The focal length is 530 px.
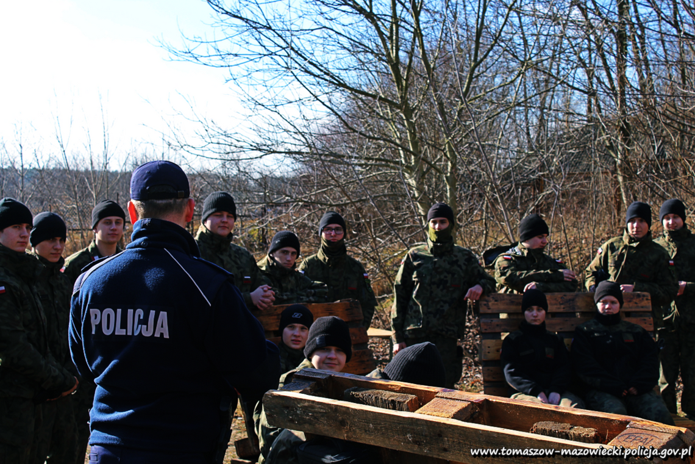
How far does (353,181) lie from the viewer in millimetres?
9867

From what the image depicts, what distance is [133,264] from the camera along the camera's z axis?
2.15 m

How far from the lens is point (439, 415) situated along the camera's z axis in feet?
7.16

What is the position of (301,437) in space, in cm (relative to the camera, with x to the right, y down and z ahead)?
(-23, 104, 269)

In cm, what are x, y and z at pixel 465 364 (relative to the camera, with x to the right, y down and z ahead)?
(183, 204, 816)

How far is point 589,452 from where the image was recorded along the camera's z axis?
1850 millimetres

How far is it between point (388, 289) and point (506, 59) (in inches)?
195

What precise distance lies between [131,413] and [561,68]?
9.22m

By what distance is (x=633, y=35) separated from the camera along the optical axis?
30.3 ft

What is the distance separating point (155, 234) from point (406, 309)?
4003 mm

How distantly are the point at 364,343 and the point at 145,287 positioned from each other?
347 cm

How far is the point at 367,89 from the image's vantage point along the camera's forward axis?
33.0 feet

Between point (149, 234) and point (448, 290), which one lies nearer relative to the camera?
point (149, 234)

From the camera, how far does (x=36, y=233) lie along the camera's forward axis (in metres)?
4.64

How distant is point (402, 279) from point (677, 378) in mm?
3804

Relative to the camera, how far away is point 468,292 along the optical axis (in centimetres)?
540

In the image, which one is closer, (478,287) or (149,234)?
(149,234)

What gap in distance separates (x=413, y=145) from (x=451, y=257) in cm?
438

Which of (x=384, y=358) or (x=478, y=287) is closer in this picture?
(x=478, y=287)

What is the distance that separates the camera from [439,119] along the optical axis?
30.1 ft

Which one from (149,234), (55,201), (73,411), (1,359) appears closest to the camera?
(149,234)

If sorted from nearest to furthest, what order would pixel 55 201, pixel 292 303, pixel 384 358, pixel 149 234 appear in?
1. pixel 149 234
2. pixel 292 303
3. pixel 384 358
4. pixel 55 201

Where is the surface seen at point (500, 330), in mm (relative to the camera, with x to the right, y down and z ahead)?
(1541, 990, 5301)
